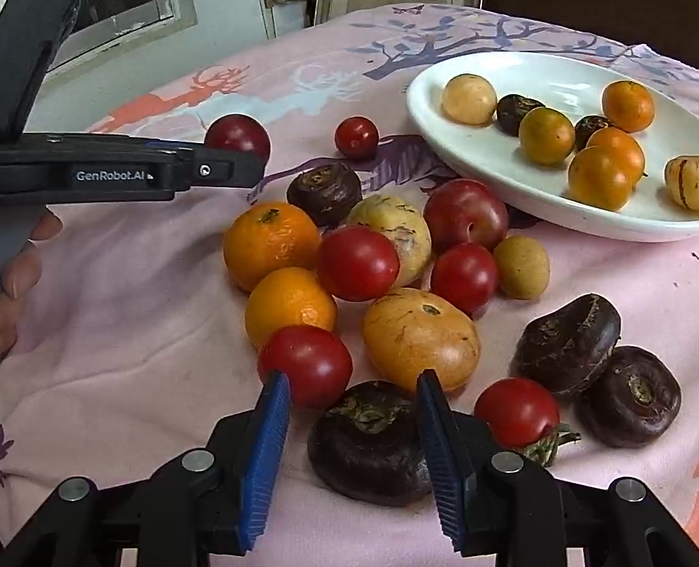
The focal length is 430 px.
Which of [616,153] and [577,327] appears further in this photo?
[616,153]

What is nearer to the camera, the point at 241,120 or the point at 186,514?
the point at 186,514

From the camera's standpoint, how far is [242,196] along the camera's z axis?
262 millimetres

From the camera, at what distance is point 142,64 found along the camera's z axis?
108.2cm

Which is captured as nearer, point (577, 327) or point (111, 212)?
point (577, 327)

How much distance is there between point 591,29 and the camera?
3.013 feet

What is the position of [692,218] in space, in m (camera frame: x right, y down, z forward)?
(0.212, -0.039, 0.197)

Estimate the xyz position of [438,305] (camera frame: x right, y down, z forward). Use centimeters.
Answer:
(3.0, 0.8, 14.4)

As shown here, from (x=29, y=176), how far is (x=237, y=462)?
4.69 inches

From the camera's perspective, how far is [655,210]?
210 mm

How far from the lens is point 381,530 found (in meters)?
0.118

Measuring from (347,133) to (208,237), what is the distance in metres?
0.113

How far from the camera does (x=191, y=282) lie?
21.0 cm

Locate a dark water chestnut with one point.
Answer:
(370, 442)

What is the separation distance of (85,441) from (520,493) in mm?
152

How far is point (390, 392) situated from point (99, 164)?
0.422 feet

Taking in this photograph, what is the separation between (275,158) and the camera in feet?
0.956

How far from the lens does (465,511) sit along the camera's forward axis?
0.065m
